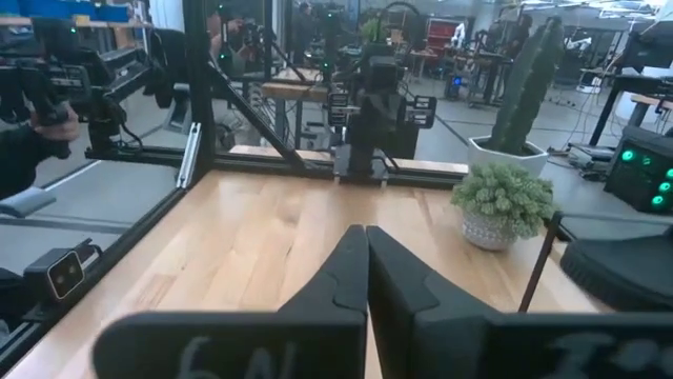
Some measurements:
What distance is the textured footbed from the robot's fingertips? around 9.3 inches
